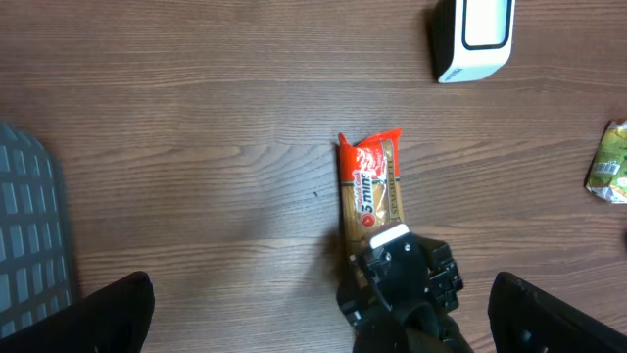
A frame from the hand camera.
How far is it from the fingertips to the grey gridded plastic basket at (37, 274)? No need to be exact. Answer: About 317 mm.
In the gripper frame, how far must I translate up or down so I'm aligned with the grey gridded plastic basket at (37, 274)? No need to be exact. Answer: 131 mm down.
